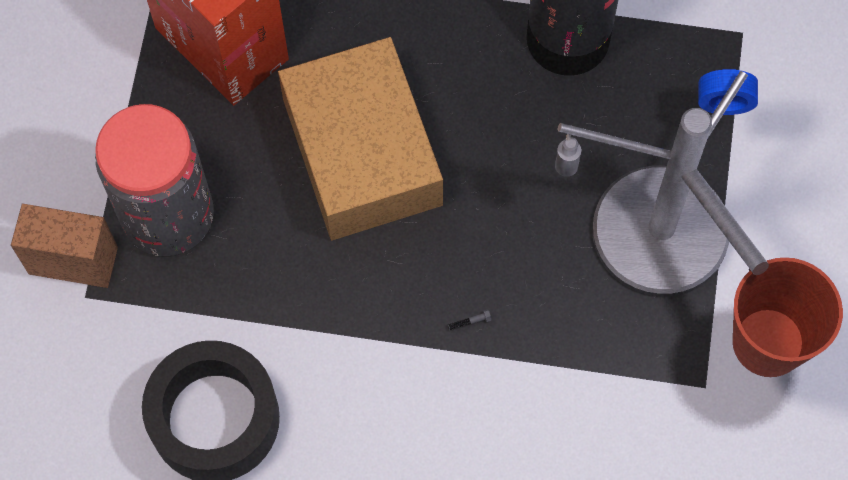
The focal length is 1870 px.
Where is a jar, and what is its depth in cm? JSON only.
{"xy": [154, 179], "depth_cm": 149.5}
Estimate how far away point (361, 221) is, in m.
1.621
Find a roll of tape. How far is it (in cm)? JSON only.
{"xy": [719, 88], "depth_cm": 153.0}
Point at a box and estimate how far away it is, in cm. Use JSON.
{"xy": [361, 138], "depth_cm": 160.6}
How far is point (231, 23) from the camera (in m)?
1.555
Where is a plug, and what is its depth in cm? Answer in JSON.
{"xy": [568, 157], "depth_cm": 147.2}
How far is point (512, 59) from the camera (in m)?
1.700
